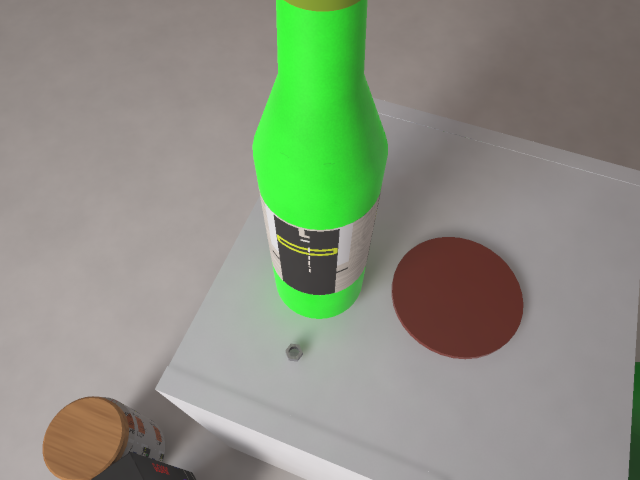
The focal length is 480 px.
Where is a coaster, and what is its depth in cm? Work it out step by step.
Pixel: (457, 298)
Edges: (397, 268), (517, 328)
Span in the image = √((517 − 397)² + (328 − 268)²) = 134 px
Physical span ≈ 8.6 cm
Distance = focal length × physical span / span in the image = 480 × 8.6 / 134 = 30.8 cm
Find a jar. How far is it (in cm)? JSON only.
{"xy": [97, 437], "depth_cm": 43.2}
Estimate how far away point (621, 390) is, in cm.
29.8
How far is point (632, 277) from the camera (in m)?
0.336
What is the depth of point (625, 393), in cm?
29.7
